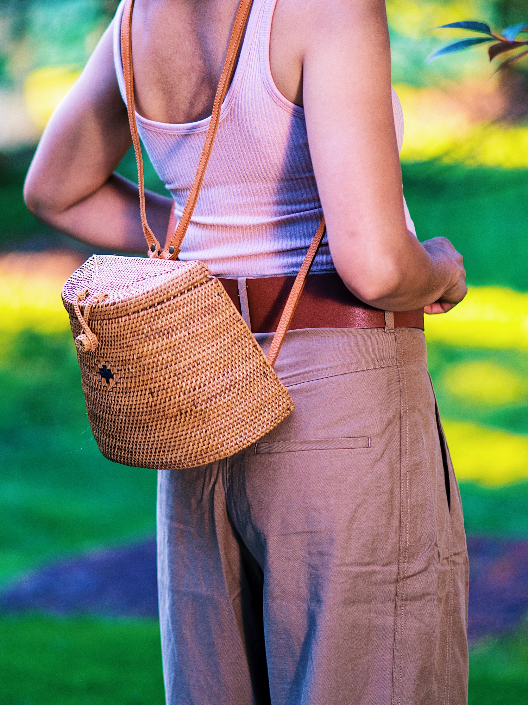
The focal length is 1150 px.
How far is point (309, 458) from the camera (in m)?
1.37
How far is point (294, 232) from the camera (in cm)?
141.5
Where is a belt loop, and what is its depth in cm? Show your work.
Position in the image: (243, 300)
Edges: (240, 276), (250, 330)
Span in pixels = sqrt((250 - 240)^2 + (330 - 276)^2) = 55 px
Real span: about 6.8 cm
Depth = focal length * real span / span in pixels = 1150 * 6.8 / 55 = 142.2 cm
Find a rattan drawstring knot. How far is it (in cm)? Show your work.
Position in the image: (87, 333)
Edges: (84, 351), (88, 289)
Span in pixels = sqrt((88 - 84)^2 + (351 - 289)^2) = 62 px
Real span: about 7.2 cm
Depth = focal length * real span / span in pixels = 1150 * 7.2 / 62 = 133.5 cm
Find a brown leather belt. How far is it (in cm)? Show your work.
Position in the image: (312, 304)
Edges: (228, 293), (422, 318)
Span in pixels = sqrt((422 - 228)^2 + (318 - 293)^2) = 196 px
Real span: about 23.8 cm
Depth = focal length * real span / span in pixels = 1150 * 23.8 / 196 = 139.6 cm
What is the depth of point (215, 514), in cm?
145.8
